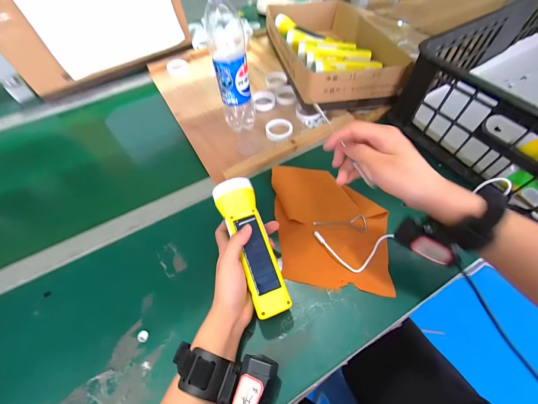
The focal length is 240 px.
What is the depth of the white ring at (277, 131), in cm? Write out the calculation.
Opposite edges: (265, 130), (293, 130)
Actual span ~ 5.6 cm
Span in pixels = 293 - 265 = 28 px
Distance from the camera = focal length * actual span / span in pixels = 240 * 5.6 / 28 = 48.0 cm
